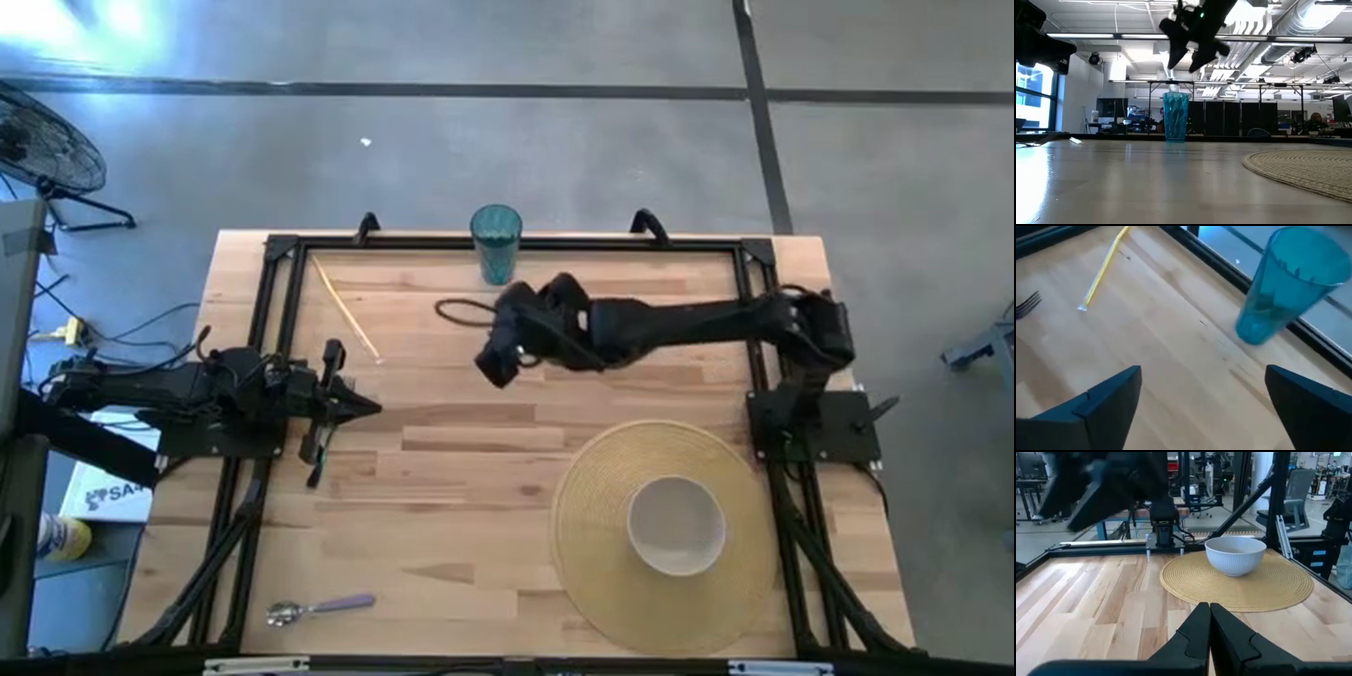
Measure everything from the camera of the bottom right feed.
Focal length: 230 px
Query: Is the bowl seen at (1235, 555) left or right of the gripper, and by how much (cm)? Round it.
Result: Estimate: 9 centimeters right.
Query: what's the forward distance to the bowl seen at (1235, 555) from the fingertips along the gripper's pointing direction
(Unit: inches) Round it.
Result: It's 16 inches.
